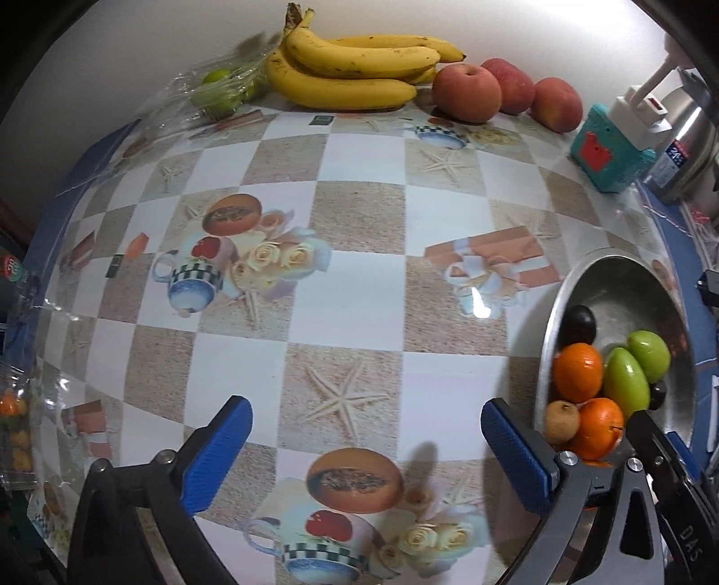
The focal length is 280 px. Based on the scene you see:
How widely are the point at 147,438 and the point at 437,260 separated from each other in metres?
0.236

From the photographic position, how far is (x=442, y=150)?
0.662ft

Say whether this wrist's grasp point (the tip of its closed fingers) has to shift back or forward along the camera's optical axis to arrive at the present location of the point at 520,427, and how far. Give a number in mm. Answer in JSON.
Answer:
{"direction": "back", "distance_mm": 50}

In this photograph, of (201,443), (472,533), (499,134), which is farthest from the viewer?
(499,134)

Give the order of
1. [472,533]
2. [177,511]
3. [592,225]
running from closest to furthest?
[177,511] → [472,533] → [592,225]

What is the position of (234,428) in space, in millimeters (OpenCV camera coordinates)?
(-49, 42, 90)

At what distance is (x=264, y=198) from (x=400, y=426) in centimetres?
18.5

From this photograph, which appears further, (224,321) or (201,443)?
(224,321)

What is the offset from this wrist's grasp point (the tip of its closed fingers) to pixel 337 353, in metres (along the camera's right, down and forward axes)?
(-0.015, -0.014, 0.024)

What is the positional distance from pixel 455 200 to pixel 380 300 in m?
0.100

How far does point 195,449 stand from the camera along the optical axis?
6.7 centimetres

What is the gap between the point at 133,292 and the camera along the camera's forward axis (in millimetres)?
169

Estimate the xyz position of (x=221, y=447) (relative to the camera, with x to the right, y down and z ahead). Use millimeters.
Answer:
(-49, 45, 78)

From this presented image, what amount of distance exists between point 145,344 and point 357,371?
0.158 meters

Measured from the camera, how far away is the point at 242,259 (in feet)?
0.566

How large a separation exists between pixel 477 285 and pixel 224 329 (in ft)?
0.536

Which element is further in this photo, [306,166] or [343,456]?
[306,166]

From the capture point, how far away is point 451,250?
0.567 ft

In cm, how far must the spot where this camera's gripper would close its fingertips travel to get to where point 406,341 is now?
4.1

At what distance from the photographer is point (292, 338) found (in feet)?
0.517

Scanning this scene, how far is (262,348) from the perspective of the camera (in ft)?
0.511

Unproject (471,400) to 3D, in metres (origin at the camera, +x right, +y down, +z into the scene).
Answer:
(0.061, 0.048, 0.145)

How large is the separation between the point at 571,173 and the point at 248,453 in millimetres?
381

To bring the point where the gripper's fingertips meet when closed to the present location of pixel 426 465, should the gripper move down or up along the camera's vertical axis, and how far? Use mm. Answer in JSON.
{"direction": "down", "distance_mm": 48}

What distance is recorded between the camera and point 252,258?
173mm

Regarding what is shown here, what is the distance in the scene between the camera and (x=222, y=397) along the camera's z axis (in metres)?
0.146

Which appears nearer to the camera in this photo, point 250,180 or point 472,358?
point 472,358
